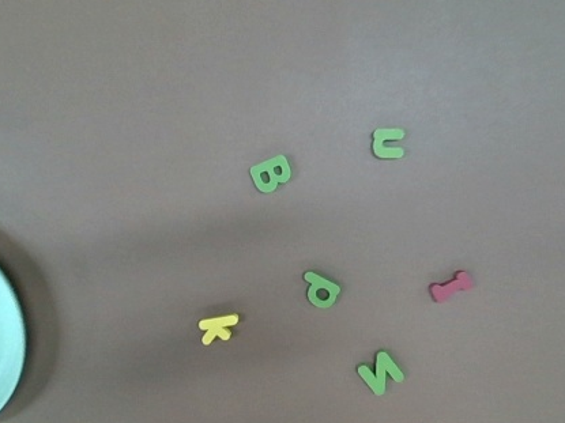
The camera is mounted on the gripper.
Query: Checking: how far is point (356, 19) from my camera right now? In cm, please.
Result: About 41.7 centimeters
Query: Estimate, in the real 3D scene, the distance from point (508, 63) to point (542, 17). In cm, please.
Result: About 4.2 centimeters
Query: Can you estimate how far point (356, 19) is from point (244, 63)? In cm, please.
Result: About 9.3 centimeters
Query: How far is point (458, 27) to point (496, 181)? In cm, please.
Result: About 12.4 centimeters
